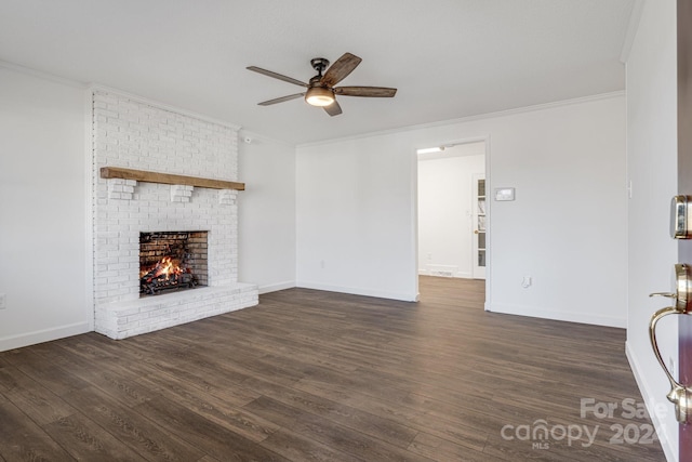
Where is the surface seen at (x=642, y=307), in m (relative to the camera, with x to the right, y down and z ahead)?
(1.94, 0.50, 2.33)

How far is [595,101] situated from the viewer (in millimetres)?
3992

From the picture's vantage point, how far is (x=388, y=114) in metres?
4.62

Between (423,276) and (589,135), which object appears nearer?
(589,135)

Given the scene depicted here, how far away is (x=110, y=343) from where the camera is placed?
3.44 m

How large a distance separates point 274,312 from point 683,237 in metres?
4.35

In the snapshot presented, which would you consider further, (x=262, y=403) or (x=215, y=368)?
(x=215, y=368)

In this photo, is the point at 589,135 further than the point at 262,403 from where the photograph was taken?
Yes

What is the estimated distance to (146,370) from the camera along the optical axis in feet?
9.19

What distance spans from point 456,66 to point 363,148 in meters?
2.58

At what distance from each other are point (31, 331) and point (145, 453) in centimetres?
257

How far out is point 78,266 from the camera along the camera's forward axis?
3725mm

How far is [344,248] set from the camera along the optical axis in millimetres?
5969

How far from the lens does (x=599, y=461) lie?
1734 mm

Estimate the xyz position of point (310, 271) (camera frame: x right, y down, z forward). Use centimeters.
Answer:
(-63, 72, 638)

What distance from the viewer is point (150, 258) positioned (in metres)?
4.53

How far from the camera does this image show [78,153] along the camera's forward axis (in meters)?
3.72

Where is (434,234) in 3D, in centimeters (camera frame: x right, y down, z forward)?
(203, 7, 821)

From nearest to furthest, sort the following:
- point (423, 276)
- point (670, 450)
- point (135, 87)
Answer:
point (670, 450), point (135, 87), point (423, 276)

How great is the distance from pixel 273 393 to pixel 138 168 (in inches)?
124

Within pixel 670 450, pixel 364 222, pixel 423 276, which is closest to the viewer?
pixel 670 450

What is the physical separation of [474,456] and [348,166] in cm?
472

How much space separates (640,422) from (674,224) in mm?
1964
